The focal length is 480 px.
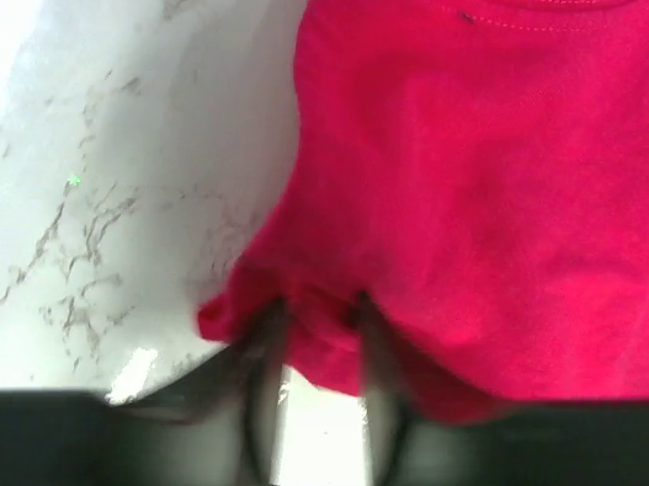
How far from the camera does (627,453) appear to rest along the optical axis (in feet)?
0.102

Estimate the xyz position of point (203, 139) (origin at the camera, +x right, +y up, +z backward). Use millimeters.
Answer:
(-30, 26, -121)

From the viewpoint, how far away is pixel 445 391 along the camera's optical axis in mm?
78

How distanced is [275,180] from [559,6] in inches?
3.30

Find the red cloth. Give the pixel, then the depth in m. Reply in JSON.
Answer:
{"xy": [503, 174], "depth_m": 0.141}

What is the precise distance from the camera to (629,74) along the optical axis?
13.4 centimetres

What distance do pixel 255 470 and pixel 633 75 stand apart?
0.142 meters

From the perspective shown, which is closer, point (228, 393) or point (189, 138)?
point (228, 393)

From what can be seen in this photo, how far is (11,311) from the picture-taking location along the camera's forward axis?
0.125m

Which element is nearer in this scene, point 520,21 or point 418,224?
point 520,21

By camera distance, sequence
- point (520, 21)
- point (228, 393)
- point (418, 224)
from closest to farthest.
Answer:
point (228, 393) < point (520, 21) < point (418, 224)

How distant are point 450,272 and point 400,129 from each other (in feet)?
0.168

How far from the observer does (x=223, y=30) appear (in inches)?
4.34

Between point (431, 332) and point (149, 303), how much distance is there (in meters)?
0.090

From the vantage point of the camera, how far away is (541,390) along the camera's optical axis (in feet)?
0.617

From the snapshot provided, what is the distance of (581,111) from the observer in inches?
5.35

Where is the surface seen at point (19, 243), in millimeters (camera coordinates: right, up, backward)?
(-75, 0, -118)

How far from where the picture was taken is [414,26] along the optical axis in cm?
11.5
